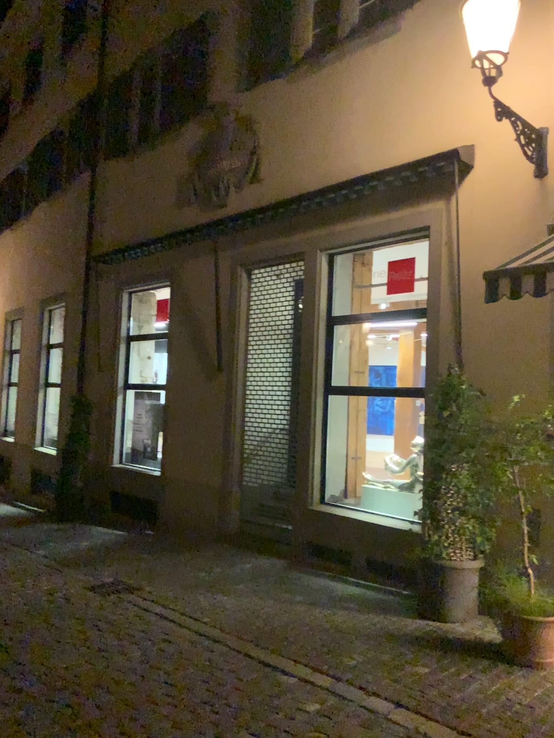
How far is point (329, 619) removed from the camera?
4973mm

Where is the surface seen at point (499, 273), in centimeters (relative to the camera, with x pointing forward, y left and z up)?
(428, -156, 61)

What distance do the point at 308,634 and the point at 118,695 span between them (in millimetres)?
1565

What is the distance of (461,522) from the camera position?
4617mm

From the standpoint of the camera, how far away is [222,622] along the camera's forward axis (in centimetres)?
493

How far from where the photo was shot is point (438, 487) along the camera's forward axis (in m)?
4.92

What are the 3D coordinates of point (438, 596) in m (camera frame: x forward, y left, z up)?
(4.75, -1.26, -1.83)

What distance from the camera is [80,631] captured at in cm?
462

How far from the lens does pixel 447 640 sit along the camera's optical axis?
4492 mm

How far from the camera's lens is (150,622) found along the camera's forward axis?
4871mm

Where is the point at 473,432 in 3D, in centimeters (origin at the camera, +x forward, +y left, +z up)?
(442, -142, -52)

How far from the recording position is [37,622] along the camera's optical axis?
4719 millimetres

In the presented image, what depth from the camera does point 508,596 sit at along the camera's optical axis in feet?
14.2

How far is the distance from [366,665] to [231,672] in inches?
36.4
